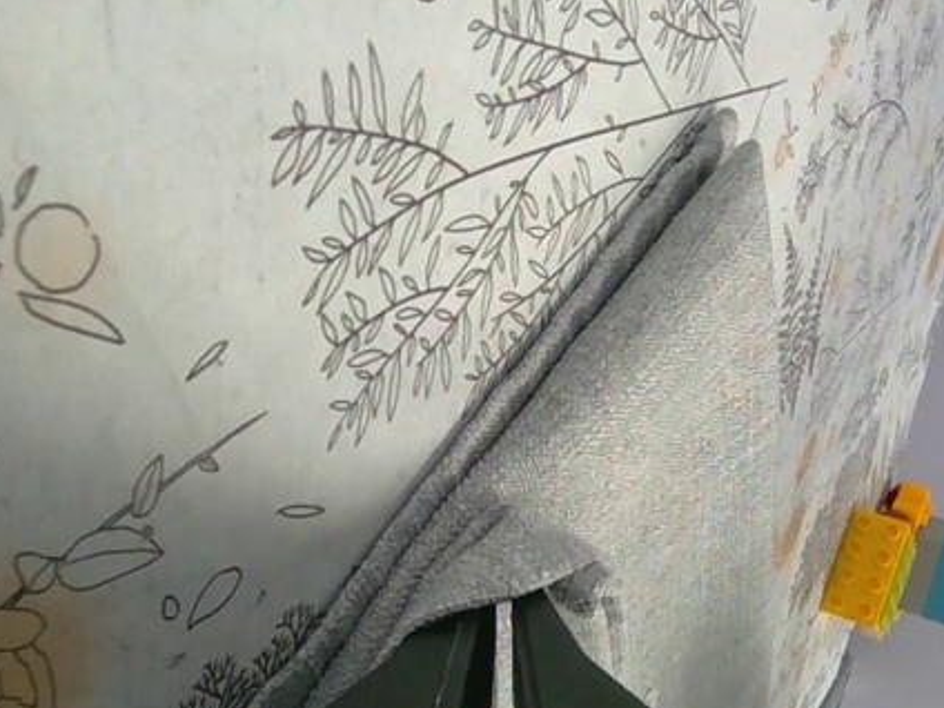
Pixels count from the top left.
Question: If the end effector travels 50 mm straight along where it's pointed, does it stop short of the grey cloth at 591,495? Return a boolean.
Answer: False

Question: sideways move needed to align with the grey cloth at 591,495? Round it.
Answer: 2 cm right.

